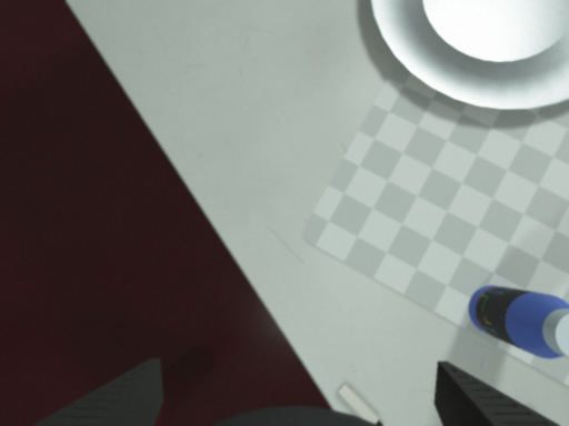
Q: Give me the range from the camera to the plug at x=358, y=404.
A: 32.9 centimetres
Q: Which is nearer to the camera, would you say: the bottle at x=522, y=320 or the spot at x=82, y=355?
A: The bottle at x=522, y=320
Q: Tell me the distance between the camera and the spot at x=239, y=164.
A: 37.0 centimetres
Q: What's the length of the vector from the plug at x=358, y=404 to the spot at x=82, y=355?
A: 104.6 centimetres
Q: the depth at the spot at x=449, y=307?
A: 33.8 centimetres
